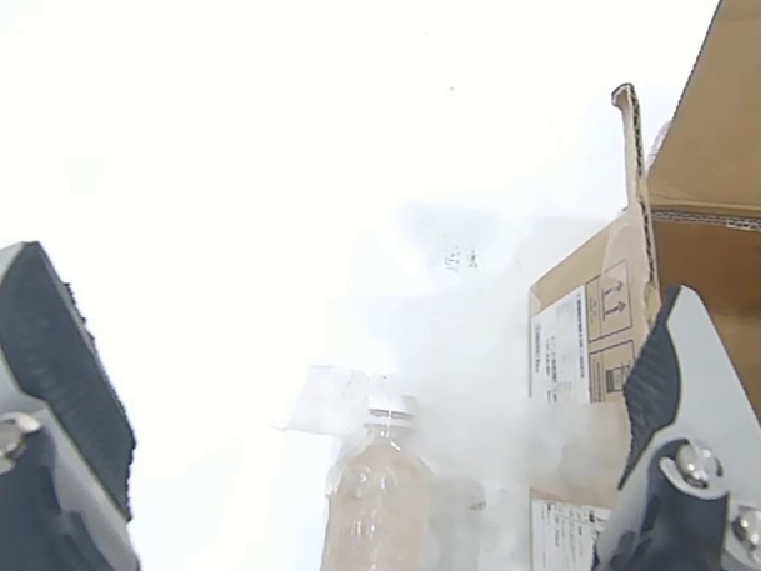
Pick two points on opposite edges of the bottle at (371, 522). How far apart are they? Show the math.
True size ≈ 6.2 cm
Opposite edges: (328, 517), (428, 530)
Size in the image = √((428 - 328)² + (530 - 517)²) = 101 px
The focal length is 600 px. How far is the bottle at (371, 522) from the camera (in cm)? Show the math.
Distance from the camera = focal length × true size / size in the image = 600 × 6.2 / 101 = 36.8 cm
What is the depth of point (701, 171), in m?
0.267
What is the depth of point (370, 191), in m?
0.441
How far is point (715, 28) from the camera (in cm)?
22.6
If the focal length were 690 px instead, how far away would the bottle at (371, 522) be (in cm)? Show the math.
Distance from the camera = focal length × true size / size in the image = 690 × 6.2 / 101 = 42.4 cm
